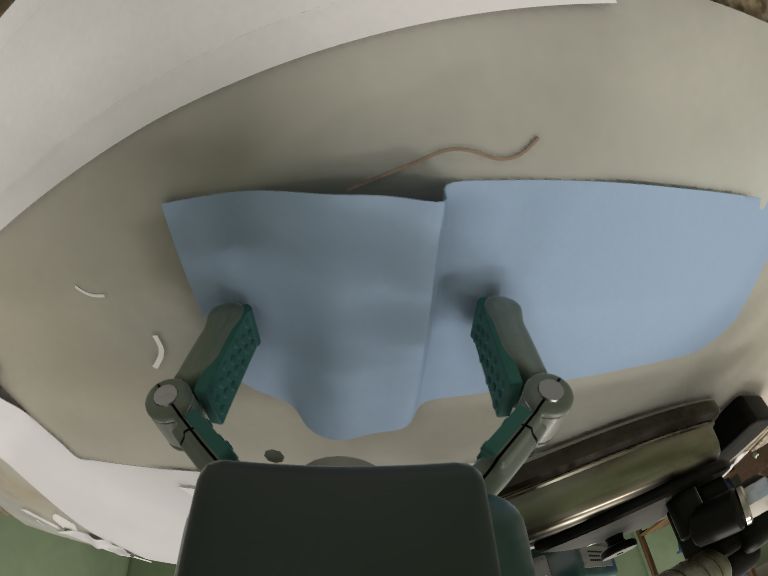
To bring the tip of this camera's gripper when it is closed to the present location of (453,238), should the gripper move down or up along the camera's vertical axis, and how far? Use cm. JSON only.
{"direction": "up", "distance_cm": 2.2}

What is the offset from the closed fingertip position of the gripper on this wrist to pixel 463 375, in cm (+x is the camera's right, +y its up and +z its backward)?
(3.7, -2.4, -2.4)

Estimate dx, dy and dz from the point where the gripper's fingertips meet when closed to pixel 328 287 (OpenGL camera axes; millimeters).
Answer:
(-7, 9, 17)

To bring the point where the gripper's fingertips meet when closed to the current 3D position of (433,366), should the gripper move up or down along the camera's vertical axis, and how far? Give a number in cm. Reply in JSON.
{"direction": "down", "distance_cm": 1.9}

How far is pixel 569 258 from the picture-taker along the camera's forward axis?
0.378 feet

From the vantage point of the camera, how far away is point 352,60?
7.8 cm

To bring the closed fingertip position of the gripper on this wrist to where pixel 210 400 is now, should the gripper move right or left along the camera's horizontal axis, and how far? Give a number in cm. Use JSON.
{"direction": "left", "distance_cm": 3.6}

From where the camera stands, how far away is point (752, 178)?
0.101 m

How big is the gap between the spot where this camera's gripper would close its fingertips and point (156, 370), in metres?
0.084

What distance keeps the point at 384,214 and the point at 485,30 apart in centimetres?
5.1

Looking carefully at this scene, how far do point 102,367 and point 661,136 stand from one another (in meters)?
0.216

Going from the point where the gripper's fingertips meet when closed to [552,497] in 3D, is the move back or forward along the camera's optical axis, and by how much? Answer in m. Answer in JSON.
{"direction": "forward", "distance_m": 0.060}

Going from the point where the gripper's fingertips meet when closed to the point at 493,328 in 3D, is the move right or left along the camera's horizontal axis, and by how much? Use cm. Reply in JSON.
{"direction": "right", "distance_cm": 3.7}

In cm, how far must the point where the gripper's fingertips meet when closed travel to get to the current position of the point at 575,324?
8.0

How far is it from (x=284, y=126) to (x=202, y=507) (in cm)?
8.1

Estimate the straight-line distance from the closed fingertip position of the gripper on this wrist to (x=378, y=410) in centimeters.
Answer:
3.6

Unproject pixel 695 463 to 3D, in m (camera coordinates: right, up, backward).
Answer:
(0.190, -0.107, -0.169)

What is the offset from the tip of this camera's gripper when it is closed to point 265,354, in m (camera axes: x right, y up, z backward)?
(-0.033, -0.014, -0.008)

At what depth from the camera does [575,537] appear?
0.170 metres

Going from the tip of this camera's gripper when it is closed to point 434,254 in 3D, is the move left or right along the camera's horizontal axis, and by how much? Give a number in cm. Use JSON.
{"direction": "right", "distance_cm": 2.0}
